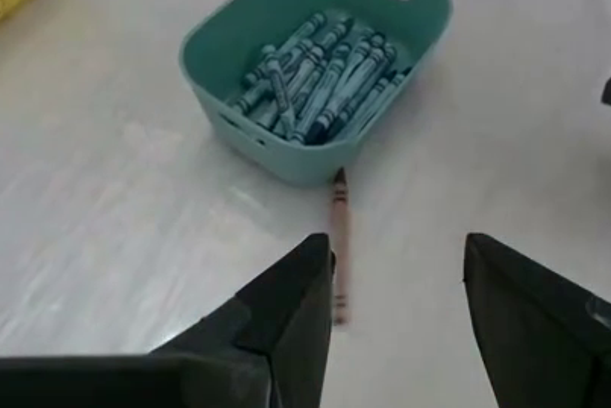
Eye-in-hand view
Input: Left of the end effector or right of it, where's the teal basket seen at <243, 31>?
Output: left
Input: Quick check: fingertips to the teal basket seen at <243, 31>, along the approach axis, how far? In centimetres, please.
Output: 20.9
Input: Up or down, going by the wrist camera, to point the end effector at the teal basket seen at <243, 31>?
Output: up
